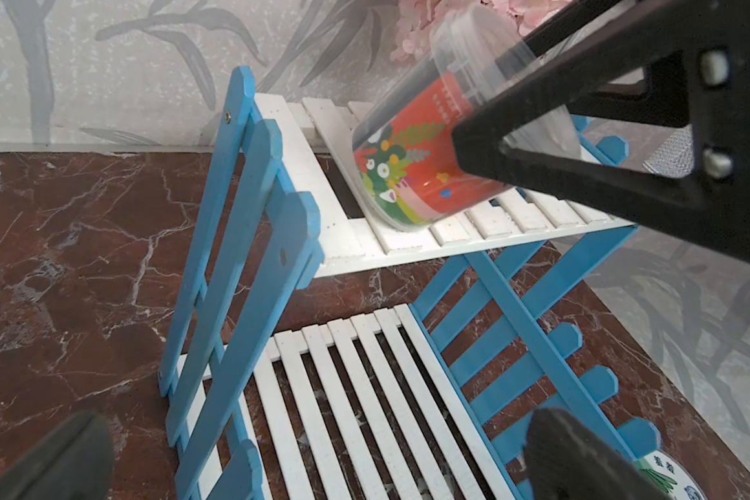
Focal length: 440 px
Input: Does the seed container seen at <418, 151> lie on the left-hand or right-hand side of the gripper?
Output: right
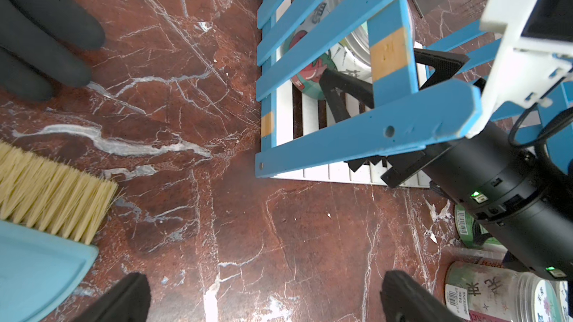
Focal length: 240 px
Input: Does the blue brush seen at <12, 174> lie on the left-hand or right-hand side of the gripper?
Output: left
